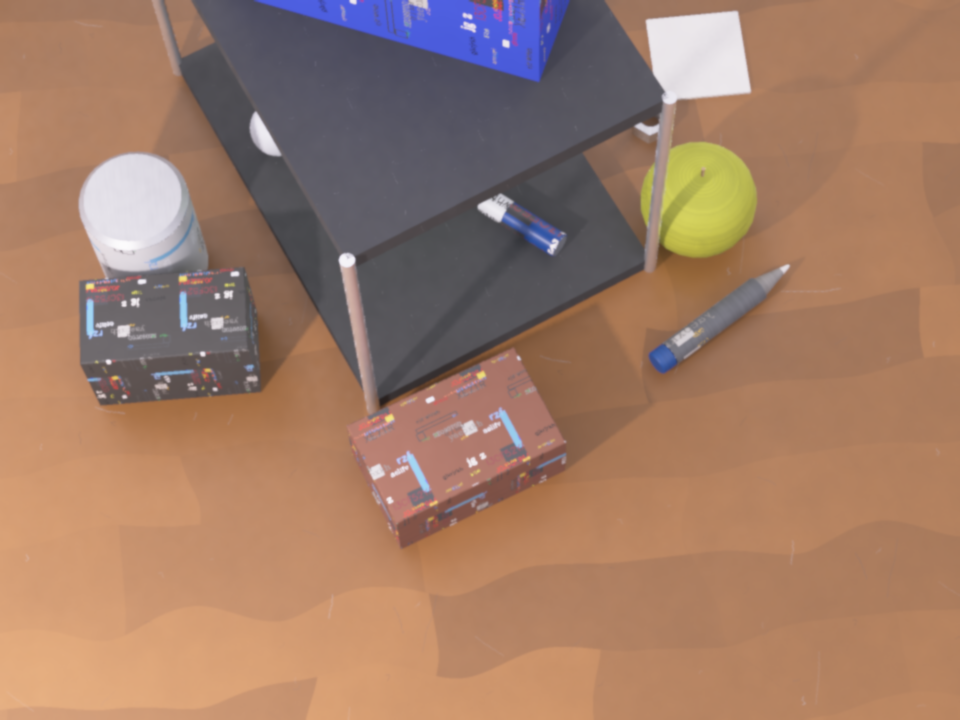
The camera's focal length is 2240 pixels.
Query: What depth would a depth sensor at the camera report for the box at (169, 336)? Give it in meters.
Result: 1.50 m
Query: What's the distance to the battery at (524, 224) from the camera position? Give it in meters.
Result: 1.58 m
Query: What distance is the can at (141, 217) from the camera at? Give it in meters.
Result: 1.50 m
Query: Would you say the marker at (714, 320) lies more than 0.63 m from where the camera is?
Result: yes
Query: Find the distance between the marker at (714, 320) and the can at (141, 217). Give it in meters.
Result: 0.40 m
